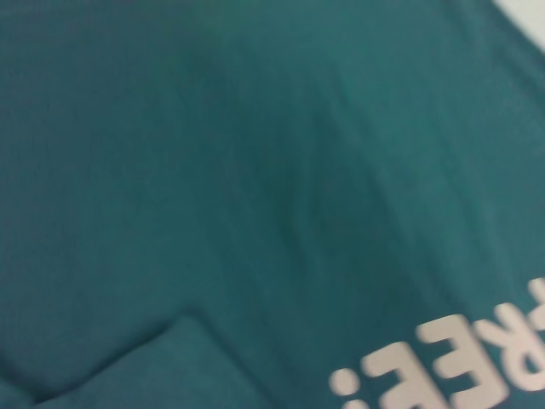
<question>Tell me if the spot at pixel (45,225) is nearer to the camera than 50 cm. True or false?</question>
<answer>true</answer>
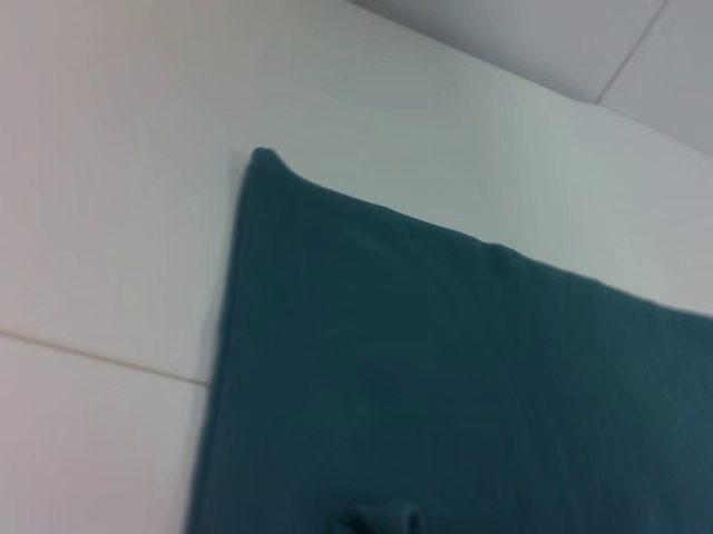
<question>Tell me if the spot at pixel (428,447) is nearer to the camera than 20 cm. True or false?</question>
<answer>false</answer>
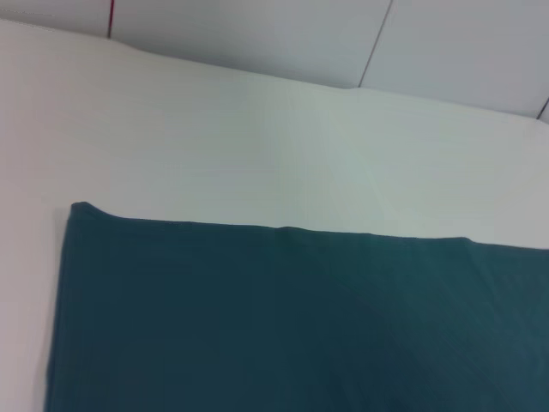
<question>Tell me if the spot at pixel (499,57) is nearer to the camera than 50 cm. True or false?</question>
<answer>false</answer>
